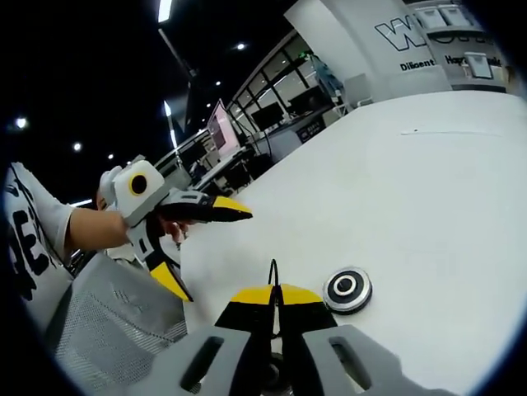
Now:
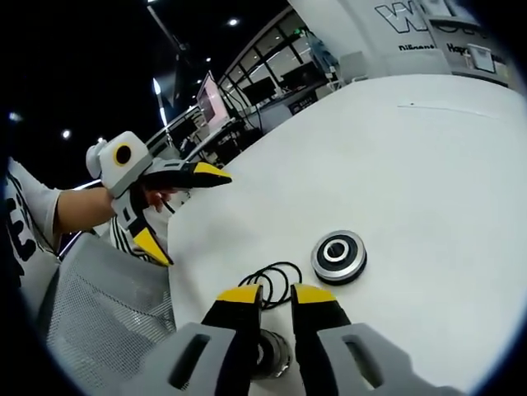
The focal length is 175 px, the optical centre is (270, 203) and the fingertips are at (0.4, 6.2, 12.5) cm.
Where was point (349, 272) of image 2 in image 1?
[356, 303]
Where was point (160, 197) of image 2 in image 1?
[178, 228]
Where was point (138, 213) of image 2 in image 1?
[155, 245]
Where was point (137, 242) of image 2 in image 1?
[155, 277]
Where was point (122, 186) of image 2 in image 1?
[138, 216]
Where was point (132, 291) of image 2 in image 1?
[145, 314]
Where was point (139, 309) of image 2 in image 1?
[152, 332]
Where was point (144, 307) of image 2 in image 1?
[157, 330]
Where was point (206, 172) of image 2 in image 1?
[226, 206]
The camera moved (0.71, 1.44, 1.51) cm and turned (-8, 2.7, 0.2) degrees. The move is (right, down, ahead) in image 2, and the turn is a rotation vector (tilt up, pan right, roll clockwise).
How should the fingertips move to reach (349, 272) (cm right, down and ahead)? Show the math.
Same point in image 1: (356, 303)
Lens distortion: too large to triangulate
Estimated depth ≈ 10.6 cm
Right of the camera ≈ 5.5 cm
Down from the camera ≈ 4.8 cm
Offset = (right, down, depth) − fingertips = (5.5, 4.8, 10.6) − (0.4, 6.2, 12.5) = (5.1, -1.4, -1.9) cm
If I closed now, would that point be between the fingertips? no
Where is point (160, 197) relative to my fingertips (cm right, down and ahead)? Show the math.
Same point in image 1: (178, 228)
Lens distortion: too large to triangulate
Estimated depth ≈ 24.7 cm
Right of the camera ≈ -18.0 cm
Down from the camera ≈ -0.9 cm
Offset = (right, down, depth) − fingertips = (-18.0, -0.9, 24.7) − (0.4, 6.2, 12.5) = (-18.4, -7.1, 12.2) cm
If I closed now, would that point be between the fingertips? no
